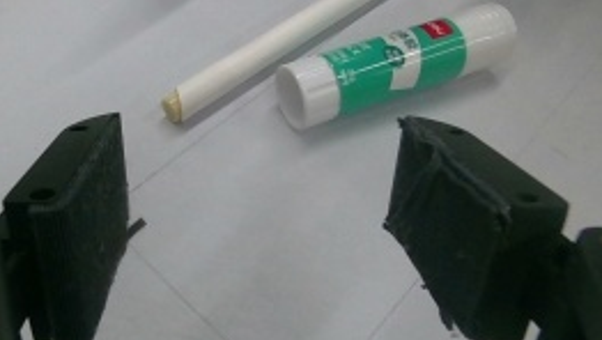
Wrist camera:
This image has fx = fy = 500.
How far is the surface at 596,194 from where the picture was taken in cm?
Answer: 20.0 cm
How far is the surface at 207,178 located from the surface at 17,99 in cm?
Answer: 8.6 cm
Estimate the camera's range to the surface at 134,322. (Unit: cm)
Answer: 14.5 cm
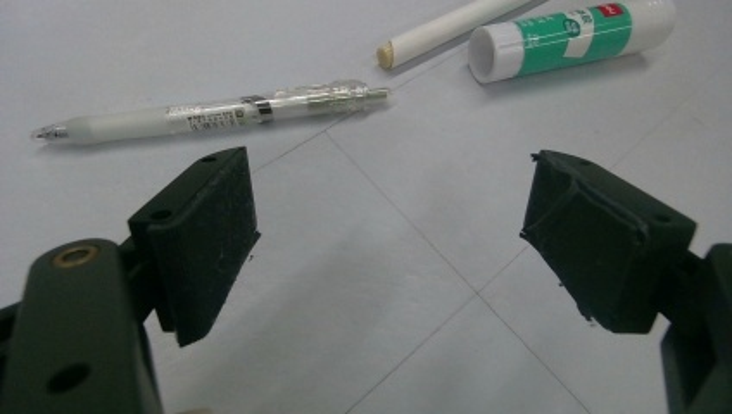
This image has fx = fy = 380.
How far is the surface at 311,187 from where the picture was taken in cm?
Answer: 15.1 cm
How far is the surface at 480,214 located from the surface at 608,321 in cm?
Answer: 7.7 cm
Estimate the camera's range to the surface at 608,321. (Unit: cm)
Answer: 7.4 cm
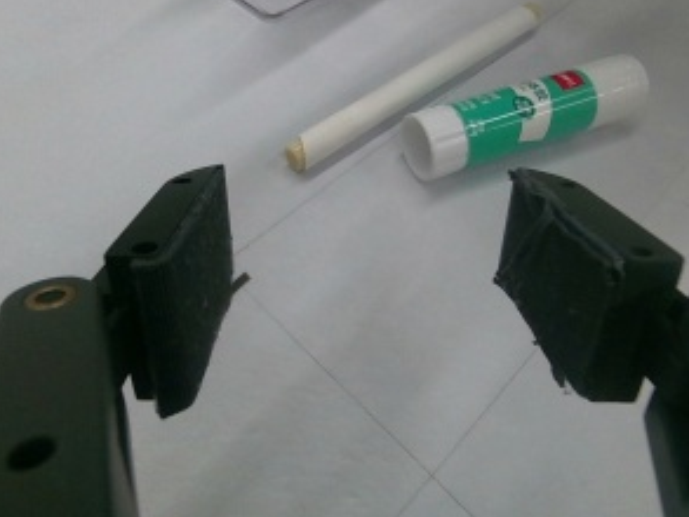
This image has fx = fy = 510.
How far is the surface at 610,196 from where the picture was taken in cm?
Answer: 19.6 cm
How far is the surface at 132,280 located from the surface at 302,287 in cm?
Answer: 9.4 cm
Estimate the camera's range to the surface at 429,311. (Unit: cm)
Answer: 16.7 cm
